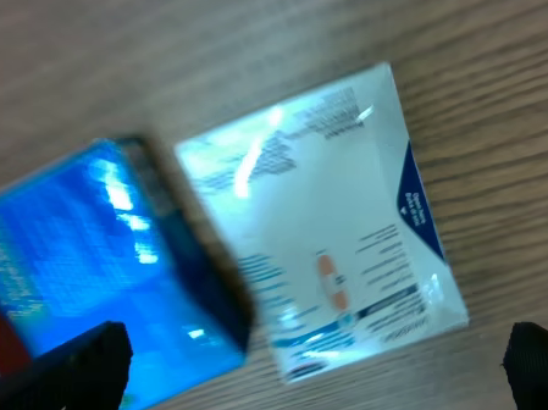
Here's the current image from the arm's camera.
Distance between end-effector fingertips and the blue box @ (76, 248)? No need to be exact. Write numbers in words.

twelve centimetres

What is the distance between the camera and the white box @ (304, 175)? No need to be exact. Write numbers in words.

fourteen centimetres

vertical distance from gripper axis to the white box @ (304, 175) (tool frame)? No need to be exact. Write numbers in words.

two centimetres up

